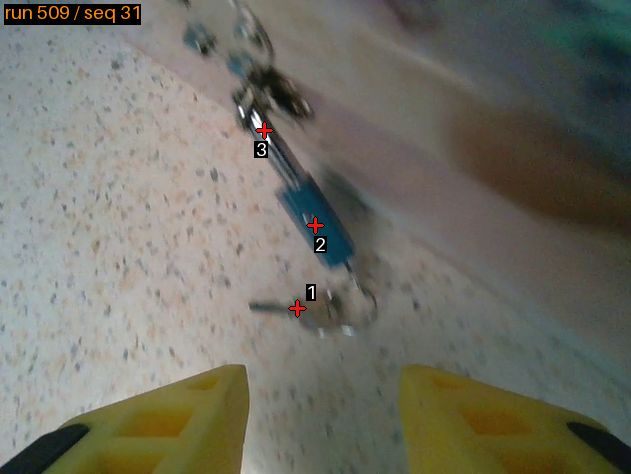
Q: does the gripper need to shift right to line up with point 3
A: No.
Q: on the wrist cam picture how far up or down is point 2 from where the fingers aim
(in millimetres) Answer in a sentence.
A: Moving 32 mm up aligns it.
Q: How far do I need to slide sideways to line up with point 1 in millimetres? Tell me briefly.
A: Probably 8 mm left.
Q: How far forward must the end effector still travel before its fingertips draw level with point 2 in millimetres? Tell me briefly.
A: 21 mm ahead.
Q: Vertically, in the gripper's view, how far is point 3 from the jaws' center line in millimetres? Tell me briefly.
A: 57 mm up in the wrist view.
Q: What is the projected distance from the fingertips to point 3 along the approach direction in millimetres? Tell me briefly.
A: 14 mm along the approach axis.
